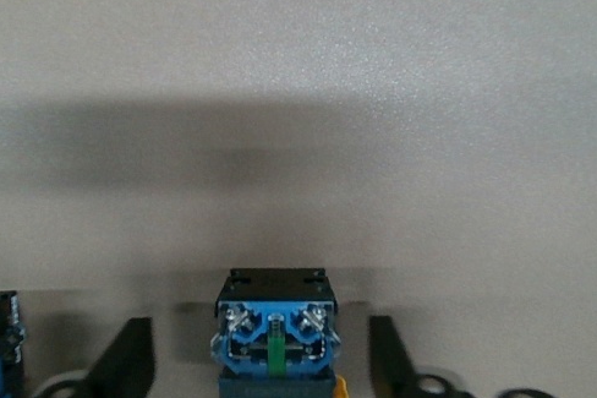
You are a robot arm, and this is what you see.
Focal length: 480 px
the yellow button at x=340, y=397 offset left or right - right 25 millimeters
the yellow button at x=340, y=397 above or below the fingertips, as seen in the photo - below
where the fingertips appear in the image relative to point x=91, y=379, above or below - above
